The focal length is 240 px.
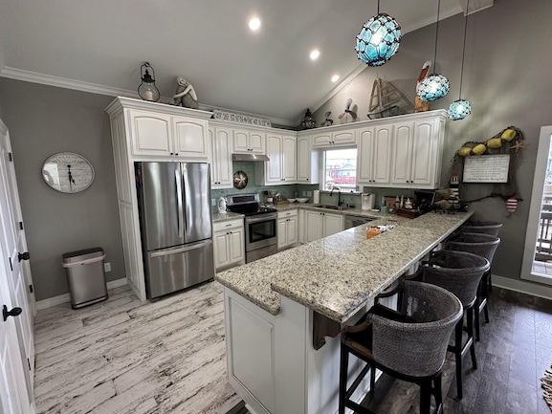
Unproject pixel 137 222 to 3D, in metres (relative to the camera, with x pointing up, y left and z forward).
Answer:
(-0.19, 1.73, 3.01)

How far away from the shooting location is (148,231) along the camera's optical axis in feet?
9.78

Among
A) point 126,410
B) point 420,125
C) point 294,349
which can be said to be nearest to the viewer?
point 294,349

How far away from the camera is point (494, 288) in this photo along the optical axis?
3442mm

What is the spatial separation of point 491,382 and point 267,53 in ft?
14.0

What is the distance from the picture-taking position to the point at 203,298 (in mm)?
3192

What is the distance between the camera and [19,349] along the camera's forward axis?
156cm

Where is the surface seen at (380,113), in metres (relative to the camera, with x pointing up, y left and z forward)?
(1.60, -1.78, 4.11)

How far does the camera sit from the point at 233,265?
159 inches

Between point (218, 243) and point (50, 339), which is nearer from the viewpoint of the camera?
point (50, 339)

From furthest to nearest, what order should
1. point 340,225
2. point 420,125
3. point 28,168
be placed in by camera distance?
point 340,225 > point 420,125 > point 28,168

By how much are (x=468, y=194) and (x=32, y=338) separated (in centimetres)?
549

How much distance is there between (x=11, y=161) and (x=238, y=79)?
294cm

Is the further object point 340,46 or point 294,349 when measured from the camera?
point 340,46

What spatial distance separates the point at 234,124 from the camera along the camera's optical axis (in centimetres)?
403

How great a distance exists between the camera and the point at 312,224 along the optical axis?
185 inches

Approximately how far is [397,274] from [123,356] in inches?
96.3

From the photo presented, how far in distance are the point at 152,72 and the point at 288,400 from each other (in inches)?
146

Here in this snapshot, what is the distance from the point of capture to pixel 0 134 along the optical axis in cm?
230

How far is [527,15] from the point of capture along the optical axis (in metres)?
2.96

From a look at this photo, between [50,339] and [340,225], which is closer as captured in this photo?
[50,339]

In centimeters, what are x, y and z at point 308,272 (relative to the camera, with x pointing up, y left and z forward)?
(-37, -18, 137)

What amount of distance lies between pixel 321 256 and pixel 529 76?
3709mm
